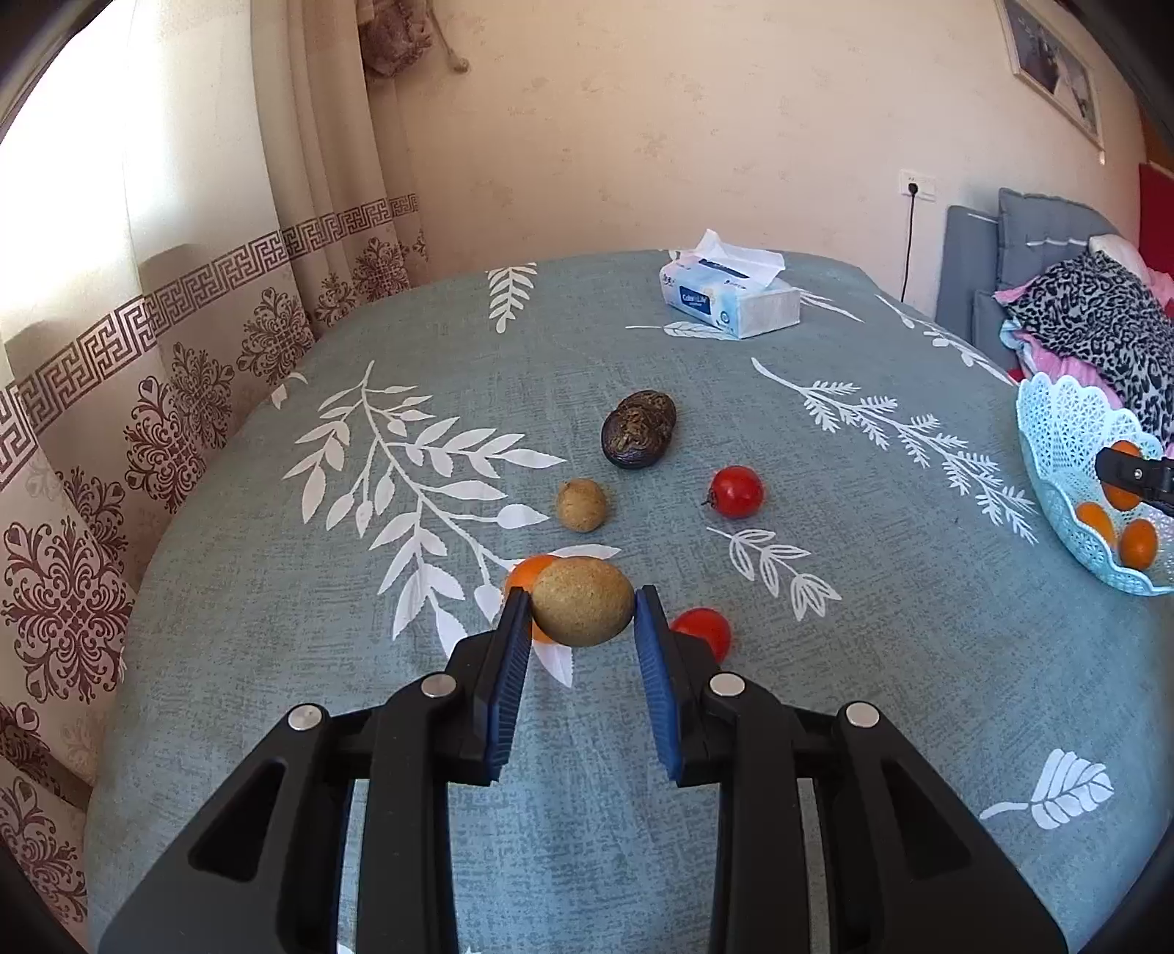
### With depth measured from the camera, does `depth(the small red fruit at column 735, row 492) < depth(the small tan round fruit at column 585, row 601)` hold?
No.

### For the small red fruit at column 735, row 492 and the small tan round fruit at column 585, row 601 to be equally far from the camera by moving only the small red fruit at column 735, row 492, should the small red fruit at column 735, row 492 go toward the camera or away from the camera?
Toward the camera.

